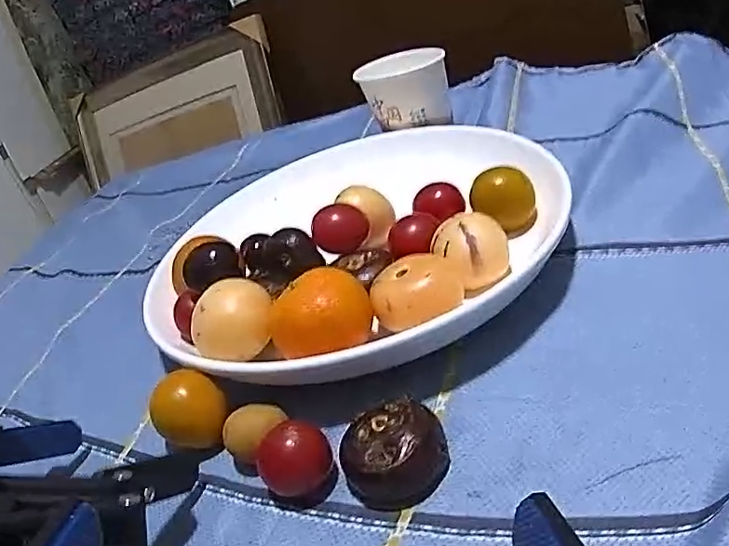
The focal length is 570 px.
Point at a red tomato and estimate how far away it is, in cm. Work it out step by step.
Position in the image: (293, 455)
Edges: (273, 429), (319, 493)
Apparent span = sqrt((319 - 273)^2 + (493 - 429)^2) = 79 px
Real span ≈ 3.0 cm
Distance = focal length * real span / apparent span = 570 * 3.0 / 79 = 21.6 cm
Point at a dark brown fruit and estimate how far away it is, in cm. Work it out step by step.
Position in the image: (392, 448)
Edges: (344, 472), (445, 439)
Apparent span = sqrt((445 - 344)^2 + (472 - 439)^2) = 106 px
Real span ≈ 3.9 cm
Distance = focal length * real span / apparent span = 570 * 3.9 / 106 = 21.0 cm
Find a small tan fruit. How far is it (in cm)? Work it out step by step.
Position in the image: (251, 430)
Edges: (231, 455), (267, 404)
Apparent span = sqrt((267 - 231)^2 + (455 - 404)^2) = 62 px
Real span ≈ 2.6 cm
Distance = focal length * real span / apparent span = 570 * 2.6 / 62 = 23.9 cm
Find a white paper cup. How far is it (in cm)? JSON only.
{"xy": [403, 86], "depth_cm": 37.8}
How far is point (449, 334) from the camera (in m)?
0.230
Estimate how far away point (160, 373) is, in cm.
33.0
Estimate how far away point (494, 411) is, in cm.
22.4
